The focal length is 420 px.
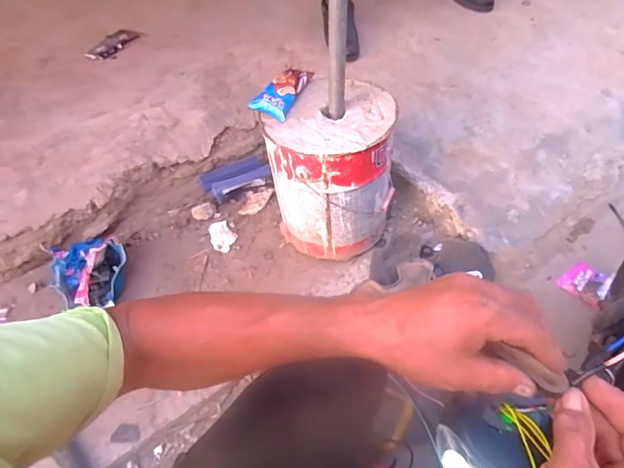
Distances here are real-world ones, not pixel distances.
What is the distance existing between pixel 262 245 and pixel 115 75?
75.8cm

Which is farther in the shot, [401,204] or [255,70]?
[255,70]

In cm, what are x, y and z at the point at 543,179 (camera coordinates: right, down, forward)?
(63.3, -14.9, 110.5)

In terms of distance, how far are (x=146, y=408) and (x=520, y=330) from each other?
866 mm

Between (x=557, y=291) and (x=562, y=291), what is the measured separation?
1.4cm

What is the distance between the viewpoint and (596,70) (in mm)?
1322

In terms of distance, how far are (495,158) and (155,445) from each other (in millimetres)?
1073

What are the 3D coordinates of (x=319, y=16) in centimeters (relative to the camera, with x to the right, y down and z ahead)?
(3.0, -74.1, 143.6)

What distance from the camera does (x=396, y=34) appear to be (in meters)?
1.44

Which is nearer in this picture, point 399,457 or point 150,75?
point 399,457

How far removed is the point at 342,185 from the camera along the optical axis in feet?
2.84

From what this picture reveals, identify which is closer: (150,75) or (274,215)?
(274,215)

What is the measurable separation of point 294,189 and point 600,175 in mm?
879

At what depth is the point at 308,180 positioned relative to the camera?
86.3cm

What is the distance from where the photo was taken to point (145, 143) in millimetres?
1220

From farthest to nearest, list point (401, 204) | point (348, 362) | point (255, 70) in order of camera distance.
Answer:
point (255, 70) > point (401, 204) > point (348, 362)

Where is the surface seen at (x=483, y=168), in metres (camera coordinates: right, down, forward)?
(0.472, -0.180, 1.118)

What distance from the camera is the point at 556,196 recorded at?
1.09 m

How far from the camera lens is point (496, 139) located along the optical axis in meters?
1.15

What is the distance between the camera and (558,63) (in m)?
1.36

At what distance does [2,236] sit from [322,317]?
1.08 m

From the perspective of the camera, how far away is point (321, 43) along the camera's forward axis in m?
1.41

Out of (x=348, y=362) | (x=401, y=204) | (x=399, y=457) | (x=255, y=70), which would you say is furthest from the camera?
(x=255, y=70)
